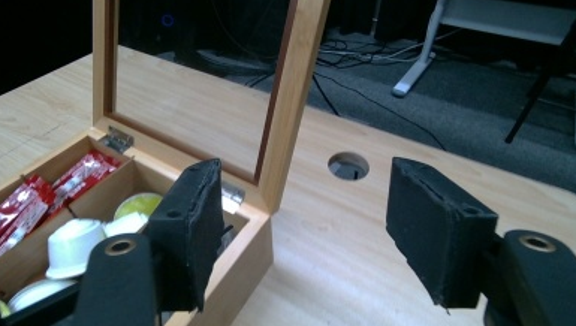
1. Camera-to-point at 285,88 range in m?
0.227 m.
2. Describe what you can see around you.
A wooden box with its clear-paneled lid raised sits on a light wooden table, holding red shiny packets and small white and yellow-green items in its compartments. Your two black gripper fingers are spread apart in the foreground. Behind the table are a dark carpeted floor, loose cables and the legs of other furniture.
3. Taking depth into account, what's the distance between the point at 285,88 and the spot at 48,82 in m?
0.518 m.
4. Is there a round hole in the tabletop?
Yes, there is a round hole in the tabletop, seen between your gripper's fingers.
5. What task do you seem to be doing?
Possibly opening or closing the wooden box
